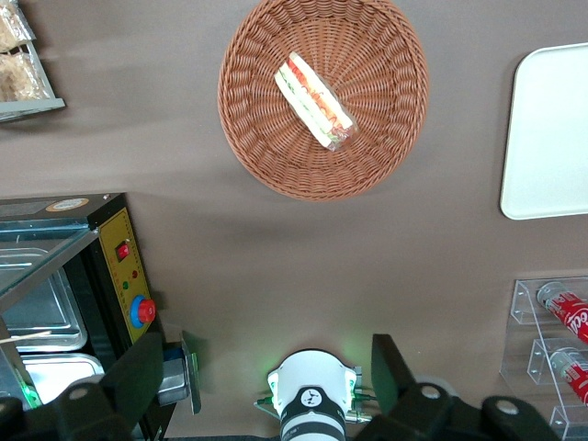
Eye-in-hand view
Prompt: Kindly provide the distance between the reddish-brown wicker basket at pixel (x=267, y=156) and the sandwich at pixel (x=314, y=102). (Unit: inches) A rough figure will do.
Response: Estimated: 5 in.

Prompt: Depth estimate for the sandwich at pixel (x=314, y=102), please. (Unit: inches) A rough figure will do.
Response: It's 18 in away.

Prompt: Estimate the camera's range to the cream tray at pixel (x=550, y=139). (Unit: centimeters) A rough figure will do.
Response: Around 56 cm.

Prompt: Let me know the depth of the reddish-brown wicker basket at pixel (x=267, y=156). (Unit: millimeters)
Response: Depth: 564 mm.

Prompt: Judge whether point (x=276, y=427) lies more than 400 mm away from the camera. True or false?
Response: True

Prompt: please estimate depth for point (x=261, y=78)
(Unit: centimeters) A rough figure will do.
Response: About 53 cm.

